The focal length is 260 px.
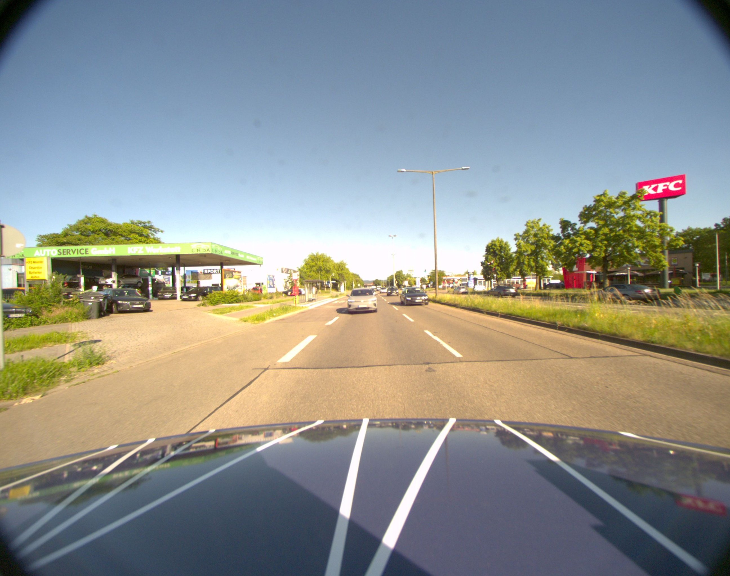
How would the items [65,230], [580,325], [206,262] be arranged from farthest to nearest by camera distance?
[65,230] → [206,262] → [580,325]

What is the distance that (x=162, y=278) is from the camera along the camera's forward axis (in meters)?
41.7

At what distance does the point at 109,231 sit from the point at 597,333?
59863 mm

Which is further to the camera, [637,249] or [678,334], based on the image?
[637,249]

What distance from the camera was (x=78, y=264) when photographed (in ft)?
97.8

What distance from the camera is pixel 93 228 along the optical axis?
4100 cm

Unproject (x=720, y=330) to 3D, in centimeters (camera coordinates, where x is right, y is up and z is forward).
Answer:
(714, -80, 517)

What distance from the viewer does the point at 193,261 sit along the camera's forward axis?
32.0 metres

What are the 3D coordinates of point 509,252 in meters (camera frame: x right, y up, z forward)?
(28.11, 7.40, 50.23)

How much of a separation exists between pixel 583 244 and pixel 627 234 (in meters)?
3.38

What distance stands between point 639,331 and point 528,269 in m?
38.3

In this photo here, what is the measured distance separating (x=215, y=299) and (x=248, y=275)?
117 ft

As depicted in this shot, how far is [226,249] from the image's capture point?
1072 inches

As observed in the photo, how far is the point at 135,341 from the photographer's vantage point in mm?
8872

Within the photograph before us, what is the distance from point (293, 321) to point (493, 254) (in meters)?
50.6

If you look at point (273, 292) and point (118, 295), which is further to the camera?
point (273, 292)

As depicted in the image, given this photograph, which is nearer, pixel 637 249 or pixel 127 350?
pixel 127 350

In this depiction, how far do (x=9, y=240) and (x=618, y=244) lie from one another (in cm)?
4012

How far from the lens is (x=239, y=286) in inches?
1121

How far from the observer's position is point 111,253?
2478 centimetres

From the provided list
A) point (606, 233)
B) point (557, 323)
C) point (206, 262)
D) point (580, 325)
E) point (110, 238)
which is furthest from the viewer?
point (110, 238)

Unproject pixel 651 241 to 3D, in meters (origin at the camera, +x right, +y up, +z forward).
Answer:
(29.71, 5.15, 26.74)

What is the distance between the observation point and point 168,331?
10759mm
